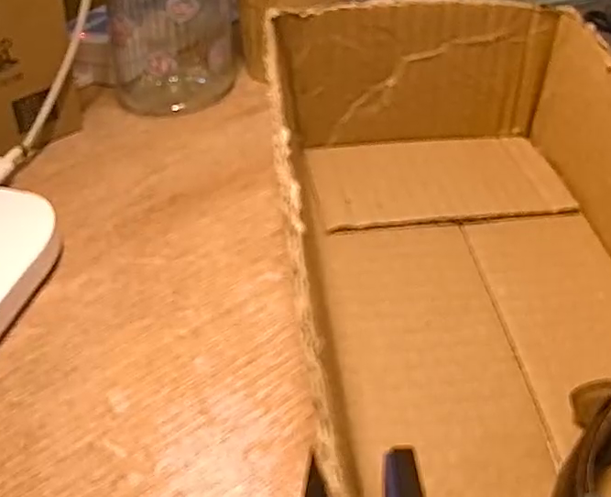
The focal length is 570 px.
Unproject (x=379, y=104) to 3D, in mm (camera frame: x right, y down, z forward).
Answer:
(30, -61, 228)

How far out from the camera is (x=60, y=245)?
0.190m

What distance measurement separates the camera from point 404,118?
0.233m

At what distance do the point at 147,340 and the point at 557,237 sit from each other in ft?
0.487

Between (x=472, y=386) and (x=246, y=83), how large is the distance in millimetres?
208

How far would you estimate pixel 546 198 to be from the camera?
20.8cm

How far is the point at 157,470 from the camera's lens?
13.2 centimetres

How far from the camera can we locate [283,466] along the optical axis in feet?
0.439

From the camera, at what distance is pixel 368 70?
0.715 ft

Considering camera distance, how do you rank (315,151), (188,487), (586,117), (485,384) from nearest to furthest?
1. (188,487)
2. (485,384)
3. (586,117)
4. (315,151)

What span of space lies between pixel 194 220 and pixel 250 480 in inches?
4.14

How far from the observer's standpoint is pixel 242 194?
0.714ft

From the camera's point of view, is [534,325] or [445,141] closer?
[534,325]

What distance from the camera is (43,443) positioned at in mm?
136

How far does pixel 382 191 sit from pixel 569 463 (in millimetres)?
128

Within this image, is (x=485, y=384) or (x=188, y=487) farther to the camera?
(x=485, y=384)

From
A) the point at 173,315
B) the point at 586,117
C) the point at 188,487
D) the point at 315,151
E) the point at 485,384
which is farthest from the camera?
the point at 315,151

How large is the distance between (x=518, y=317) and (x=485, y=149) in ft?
0.307

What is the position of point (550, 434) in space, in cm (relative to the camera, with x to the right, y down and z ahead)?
(6.7, 4.9, 13.7)

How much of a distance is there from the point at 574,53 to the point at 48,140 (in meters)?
0.239

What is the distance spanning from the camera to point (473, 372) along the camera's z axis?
15.3 centimetres

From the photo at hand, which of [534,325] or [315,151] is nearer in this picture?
[534,325]

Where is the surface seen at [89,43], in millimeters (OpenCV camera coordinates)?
(-122, -117, 285)
